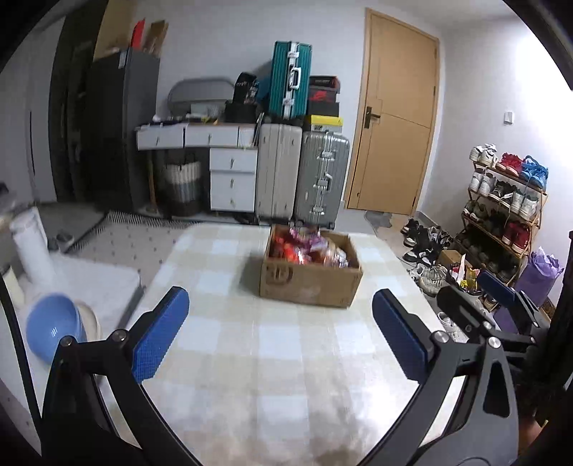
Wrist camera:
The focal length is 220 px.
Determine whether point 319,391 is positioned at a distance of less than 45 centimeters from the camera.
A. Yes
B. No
A
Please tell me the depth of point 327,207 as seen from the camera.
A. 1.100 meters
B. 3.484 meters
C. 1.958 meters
C
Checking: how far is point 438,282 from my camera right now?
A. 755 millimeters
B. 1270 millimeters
B
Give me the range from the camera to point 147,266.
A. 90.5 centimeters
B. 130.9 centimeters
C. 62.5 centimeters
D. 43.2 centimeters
B
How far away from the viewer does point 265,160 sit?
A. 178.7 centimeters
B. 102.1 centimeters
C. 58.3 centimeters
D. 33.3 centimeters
A
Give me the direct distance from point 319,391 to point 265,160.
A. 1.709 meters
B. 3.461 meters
A
